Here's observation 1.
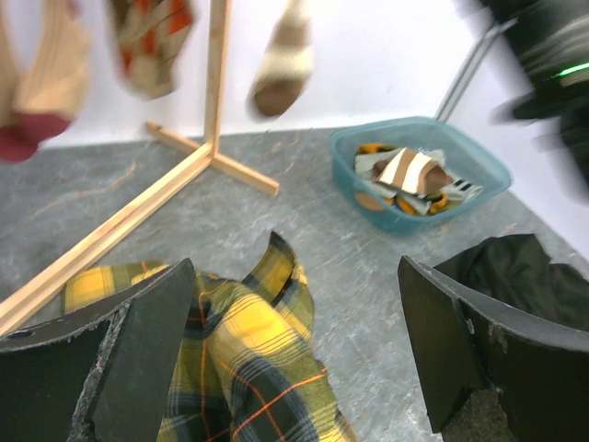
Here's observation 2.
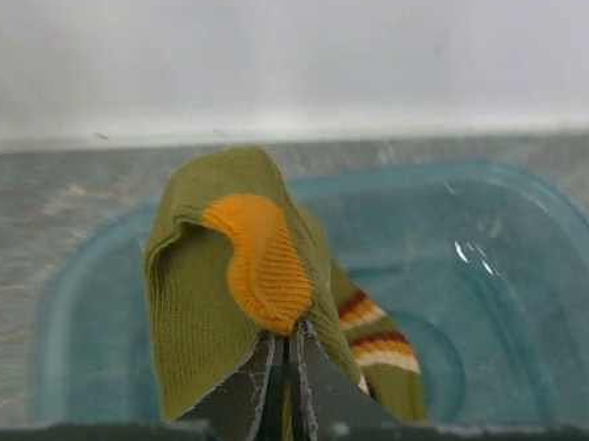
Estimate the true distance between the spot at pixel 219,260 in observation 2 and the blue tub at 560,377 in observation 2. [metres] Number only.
0.317

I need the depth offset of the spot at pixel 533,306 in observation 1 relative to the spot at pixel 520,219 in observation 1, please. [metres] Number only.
-0.230

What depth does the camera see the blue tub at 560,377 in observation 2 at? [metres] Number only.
0.357

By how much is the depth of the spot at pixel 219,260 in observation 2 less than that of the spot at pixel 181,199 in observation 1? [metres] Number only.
0.427

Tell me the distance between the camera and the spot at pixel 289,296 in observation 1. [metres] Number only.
0.411

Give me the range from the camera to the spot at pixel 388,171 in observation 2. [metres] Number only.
0.375

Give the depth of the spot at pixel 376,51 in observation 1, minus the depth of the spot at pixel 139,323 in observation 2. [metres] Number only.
0.390

